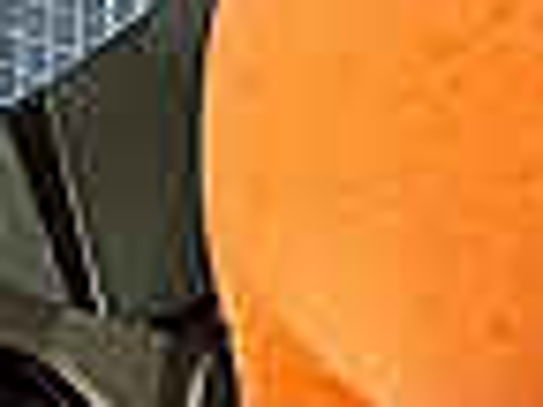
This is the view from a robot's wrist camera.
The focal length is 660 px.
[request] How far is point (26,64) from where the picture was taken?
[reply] About 96.2 centimeters.
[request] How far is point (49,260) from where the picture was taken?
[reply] About 61.8 centimeters.
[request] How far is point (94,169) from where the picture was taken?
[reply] About 63.6 centimeters.
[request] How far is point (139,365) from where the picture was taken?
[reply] About 44.6 centimeters.
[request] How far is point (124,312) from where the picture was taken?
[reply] About 63.0 centimeters.
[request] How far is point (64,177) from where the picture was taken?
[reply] About 64.1 centimeters.
